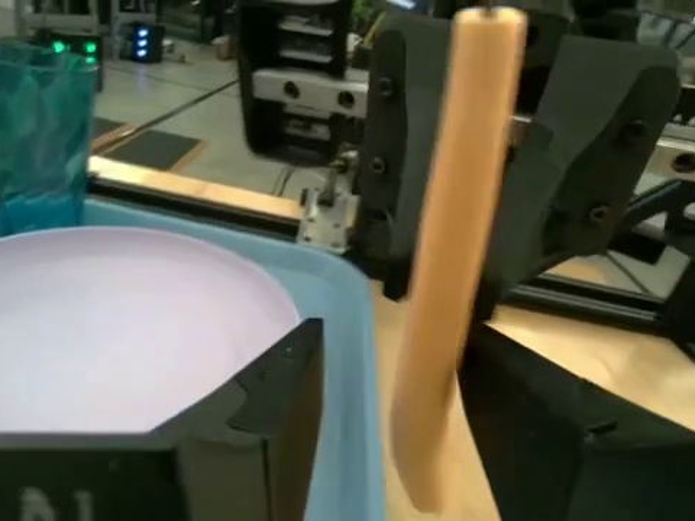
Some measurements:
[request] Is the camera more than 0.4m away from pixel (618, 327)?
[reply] yes
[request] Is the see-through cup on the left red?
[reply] No, the see-through cup on the left is teal.
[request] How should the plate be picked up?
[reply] Grip it gently by the rim and keep it level.
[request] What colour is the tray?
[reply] The tray is light blue.
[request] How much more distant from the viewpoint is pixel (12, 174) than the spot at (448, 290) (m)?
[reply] 0.283
